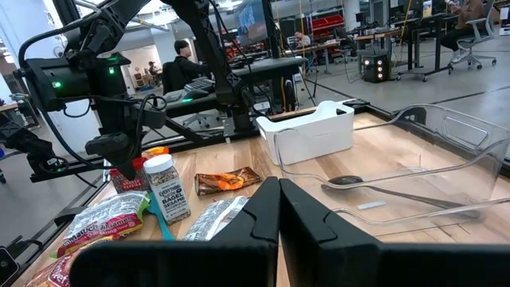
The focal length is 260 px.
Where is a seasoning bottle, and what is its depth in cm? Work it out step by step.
Location: (162, 174)
Edge pixels: (155, 156), (179, 219)
Apparent span = √((179 - 155)² + (219 - 156)²) = 67 px
Actual span ≈ 11.4 cm
Distance = focal length × actual span / apparent span = 260 × 11.4 / 67 = 44.2 cm
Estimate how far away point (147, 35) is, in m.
4.158
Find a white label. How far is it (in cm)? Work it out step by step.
Location: (169, 191)
Edge pixels: (159, 203), (184, 194)
Apparent span = √((184 - 159)² + (203 - 194)²) = 27 px
Actual span ≈ 4.2 cm
Distance = focal length × actual span / apparent span = 260 × 4.2 / 27 = 40.4 cm
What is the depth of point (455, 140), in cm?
48.1
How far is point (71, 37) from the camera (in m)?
0.409
